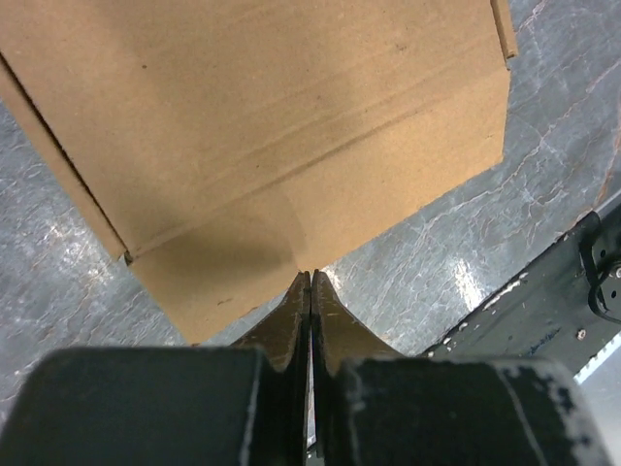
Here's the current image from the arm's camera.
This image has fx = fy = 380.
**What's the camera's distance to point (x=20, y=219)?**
Around 0.153 m.

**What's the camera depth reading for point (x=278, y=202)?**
Around 0.140 m.

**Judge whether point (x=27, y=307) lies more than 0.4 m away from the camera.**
No.

